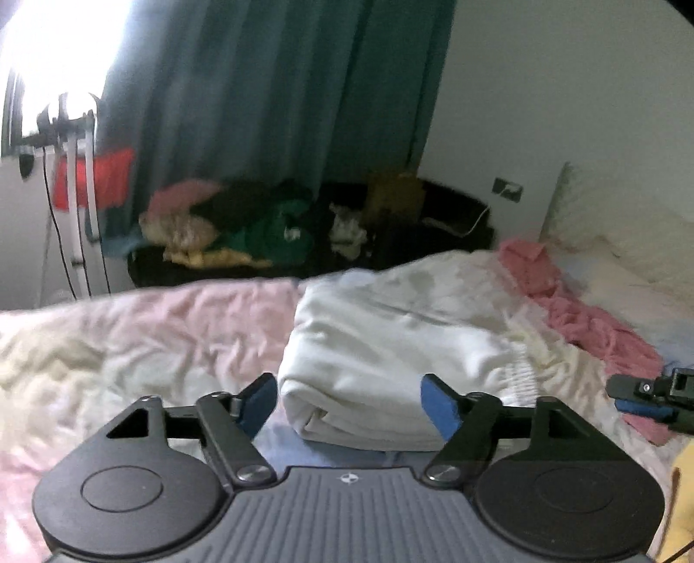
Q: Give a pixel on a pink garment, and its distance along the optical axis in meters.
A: (576, 302), 0.873 m
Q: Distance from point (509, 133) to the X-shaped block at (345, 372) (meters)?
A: not found
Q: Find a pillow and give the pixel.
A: (616, 234)
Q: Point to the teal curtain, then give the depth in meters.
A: (269, 95), 1.200 m
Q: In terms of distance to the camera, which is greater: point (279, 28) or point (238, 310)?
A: point (279, 28)
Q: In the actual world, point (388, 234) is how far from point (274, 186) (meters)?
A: 0.560 m
